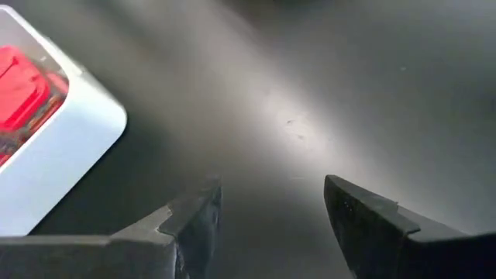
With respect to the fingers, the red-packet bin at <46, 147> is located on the left.
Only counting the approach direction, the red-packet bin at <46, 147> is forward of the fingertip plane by 8.5 cm.
